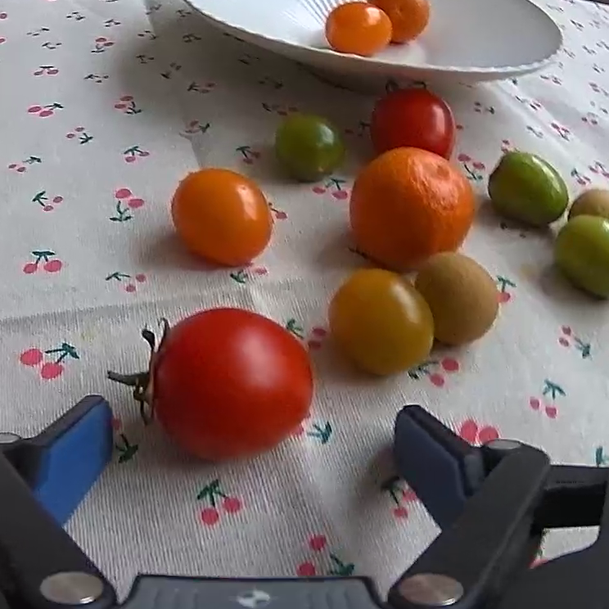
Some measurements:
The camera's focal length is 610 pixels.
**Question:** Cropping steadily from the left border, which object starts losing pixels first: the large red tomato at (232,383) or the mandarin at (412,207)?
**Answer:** the large red tomato

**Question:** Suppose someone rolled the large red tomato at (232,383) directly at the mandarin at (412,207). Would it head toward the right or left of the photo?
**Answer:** right

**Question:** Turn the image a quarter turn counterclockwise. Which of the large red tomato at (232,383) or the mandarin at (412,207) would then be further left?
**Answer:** the mandarin

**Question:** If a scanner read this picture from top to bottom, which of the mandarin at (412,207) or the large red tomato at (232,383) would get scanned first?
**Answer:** the mandarin

